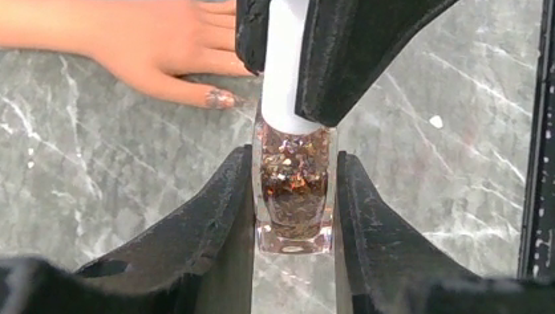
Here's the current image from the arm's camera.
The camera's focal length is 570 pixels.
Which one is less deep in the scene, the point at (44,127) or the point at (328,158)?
point at (328,158)
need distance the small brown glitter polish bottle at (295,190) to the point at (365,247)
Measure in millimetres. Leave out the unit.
50
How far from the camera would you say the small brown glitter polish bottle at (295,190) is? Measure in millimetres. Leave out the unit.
135
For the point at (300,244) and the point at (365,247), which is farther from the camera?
point at (300,244)
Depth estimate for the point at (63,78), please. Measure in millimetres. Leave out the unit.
463
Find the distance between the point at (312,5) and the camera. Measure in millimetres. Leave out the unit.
105
